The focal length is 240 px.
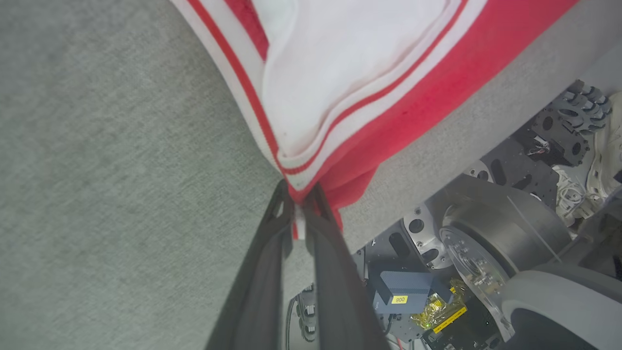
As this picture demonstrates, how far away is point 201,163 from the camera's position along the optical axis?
0.103 m

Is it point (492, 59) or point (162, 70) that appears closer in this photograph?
point (162, 70)

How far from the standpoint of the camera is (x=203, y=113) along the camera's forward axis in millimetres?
97

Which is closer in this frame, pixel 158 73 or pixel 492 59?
pixel 158 73

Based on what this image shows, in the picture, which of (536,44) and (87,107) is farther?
(536,44)

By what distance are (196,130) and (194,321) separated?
0.380ft

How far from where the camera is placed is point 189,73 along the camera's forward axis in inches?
3.58

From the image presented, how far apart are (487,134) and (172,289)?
0.198 meters

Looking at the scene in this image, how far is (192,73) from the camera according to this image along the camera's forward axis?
0.299 feet

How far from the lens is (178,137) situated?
0.098 metres

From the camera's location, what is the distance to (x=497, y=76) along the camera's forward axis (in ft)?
0.406

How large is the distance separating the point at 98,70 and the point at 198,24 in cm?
4.2

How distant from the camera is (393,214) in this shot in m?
0.145

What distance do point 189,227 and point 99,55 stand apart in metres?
0.079

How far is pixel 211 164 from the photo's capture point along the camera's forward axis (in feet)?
0.342

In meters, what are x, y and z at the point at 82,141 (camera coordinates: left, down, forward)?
(0.092, -0.011, 0.091)

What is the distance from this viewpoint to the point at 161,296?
12.6cm

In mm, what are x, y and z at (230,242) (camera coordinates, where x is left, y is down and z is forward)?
(42, 39, 122)

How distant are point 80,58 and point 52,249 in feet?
0.293

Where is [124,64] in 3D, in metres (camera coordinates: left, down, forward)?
(0.070, -0.039, 0.086)

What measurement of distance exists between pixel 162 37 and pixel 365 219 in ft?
0.432
